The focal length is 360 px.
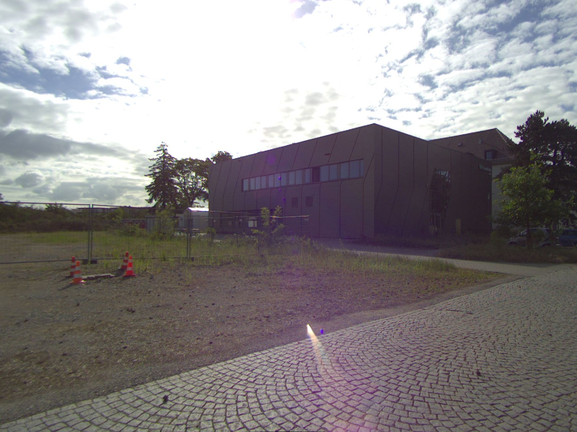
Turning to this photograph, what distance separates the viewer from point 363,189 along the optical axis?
32147 millimetres

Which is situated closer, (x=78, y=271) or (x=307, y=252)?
(x=78, y=271)

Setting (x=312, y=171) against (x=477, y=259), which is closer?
(x=477, y=259)

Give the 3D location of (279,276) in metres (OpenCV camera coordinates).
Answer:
(-0.25, 1.61, 9.84)

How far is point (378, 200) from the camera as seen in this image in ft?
105

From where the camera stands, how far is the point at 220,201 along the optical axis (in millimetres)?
50587

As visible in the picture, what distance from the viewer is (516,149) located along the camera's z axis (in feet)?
171

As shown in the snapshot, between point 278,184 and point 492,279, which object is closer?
point 492,279

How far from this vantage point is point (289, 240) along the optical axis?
17870 mm

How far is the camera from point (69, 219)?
206 feet

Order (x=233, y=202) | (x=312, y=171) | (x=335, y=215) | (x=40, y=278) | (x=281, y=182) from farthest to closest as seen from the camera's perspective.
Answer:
(x=233, y=202)
(x=281, y=182)
(x=312, y=171)
(x=335, y=215)
(x=40, y=278)

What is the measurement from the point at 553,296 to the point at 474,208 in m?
42.9

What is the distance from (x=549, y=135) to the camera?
49702 millimetres

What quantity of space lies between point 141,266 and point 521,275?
437 inches

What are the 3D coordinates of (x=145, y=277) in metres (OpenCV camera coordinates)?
(-3.67, 1.52, 9.07)

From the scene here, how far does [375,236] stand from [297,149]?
16.2 metres

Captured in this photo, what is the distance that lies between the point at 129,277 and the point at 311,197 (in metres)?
29.3

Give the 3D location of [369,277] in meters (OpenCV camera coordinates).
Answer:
(2.27, 1.65, 9.90)

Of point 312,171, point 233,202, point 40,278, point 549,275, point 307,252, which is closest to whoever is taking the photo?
point 40,278

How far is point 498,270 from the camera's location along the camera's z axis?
12193mm

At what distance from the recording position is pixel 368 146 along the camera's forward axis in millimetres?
31643

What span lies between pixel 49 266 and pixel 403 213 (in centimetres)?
3056

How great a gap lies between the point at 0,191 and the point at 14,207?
10.5 m
